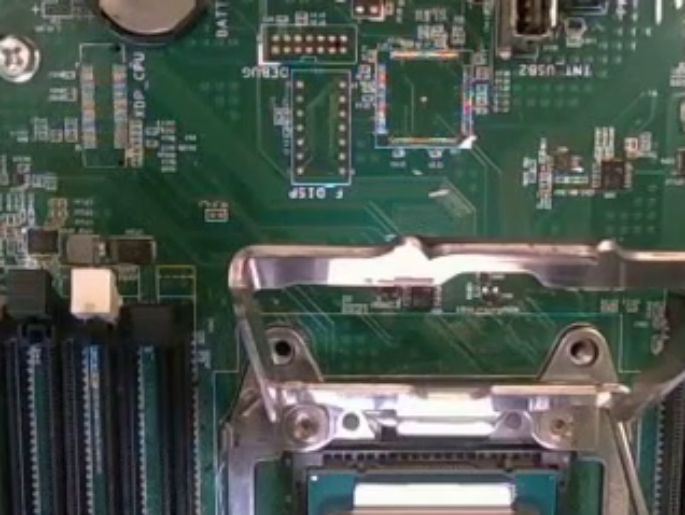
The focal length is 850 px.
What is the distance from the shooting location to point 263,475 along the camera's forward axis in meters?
0.154

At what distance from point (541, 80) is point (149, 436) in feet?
0.313

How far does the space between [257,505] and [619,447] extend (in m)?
0.067

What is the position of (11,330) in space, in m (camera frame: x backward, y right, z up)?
(-0.142, -0.055, -0.012)

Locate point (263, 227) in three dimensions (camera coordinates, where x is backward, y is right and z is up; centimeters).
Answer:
(-15.4, -1.4, 0.5)

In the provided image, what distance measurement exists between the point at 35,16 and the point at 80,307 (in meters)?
0.054

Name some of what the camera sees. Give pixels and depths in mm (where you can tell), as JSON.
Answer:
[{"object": "green circuit board", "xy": [319, 110], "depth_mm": 153}, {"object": "cpu cover", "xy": [492, 266]}]

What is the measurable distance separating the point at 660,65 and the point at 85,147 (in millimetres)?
104

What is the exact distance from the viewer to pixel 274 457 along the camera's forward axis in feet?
0.501

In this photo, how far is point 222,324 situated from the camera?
0.155m

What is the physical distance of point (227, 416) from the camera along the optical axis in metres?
0.155

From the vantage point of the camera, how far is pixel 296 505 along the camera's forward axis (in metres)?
0.152

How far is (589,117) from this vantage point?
0.501ft

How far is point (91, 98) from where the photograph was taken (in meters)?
0.153

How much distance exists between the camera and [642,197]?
0.154 meters
